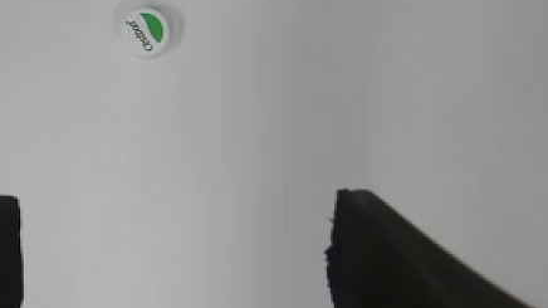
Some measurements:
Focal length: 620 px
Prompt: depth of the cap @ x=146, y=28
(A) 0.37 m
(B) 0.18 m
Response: A

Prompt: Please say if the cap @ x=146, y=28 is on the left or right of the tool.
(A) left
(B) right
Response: A

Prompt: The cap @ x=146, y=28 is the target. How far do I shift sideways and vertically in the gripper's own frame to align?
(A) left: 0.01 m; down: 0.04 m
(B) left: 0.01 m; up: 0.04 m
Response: A

